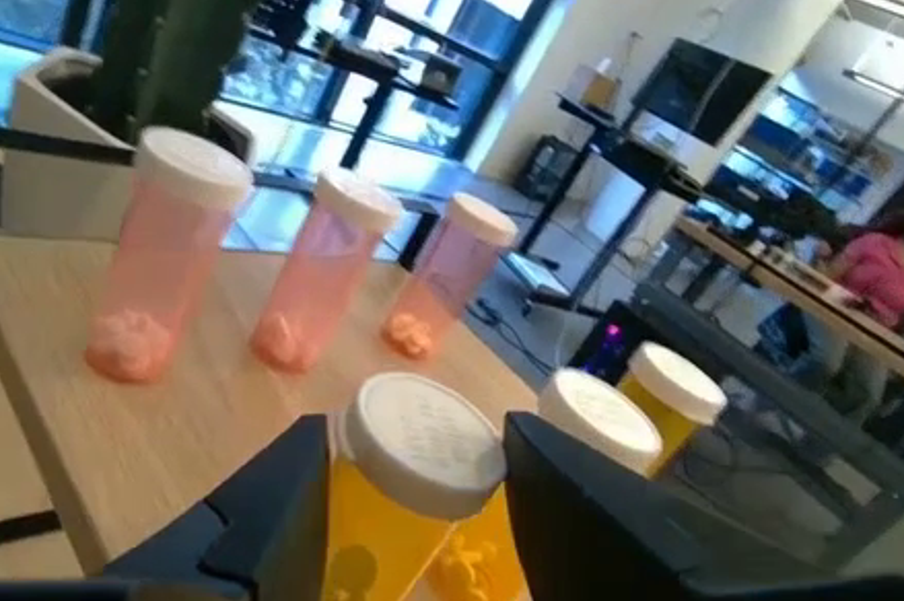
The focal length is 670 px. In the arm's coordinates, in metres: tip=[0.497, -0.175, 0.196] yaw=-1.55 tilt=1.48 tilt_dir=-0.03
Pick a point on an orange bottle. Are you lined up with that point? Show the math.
Orange bottle: pixel (381, 542)
Where the gripper would land if lowered straight down: (427, 439)
Error right in the picture ~ -0.002 m
Error up in the picture ~ -0.012 m
Picture right, in the arm's axes = (cos(yaw), sin(yaw)) = (cos(-1.55), sin(-1.55)) = (0.021, -1.000)
Picture up, in the arm's axes = (-sin(yaw), cos(yaw)) = (1.000, 0.021)
Move = error right * picture right + error up * picture up = -0.002 * (0.021, -1.000) + (-0.012) * (1.000, 0.021) = (-0.012, 0.002) m
Goal = tip + move = (0.497, -0.175) + (-0.012, 0.002) = (0.485, -0.173) m
Distance to move = sqrt((-0.012)**2 + 0.002**2) = 0.012 m
Lined up (within 0.02 m)? 0.012 < 0.02, so yes
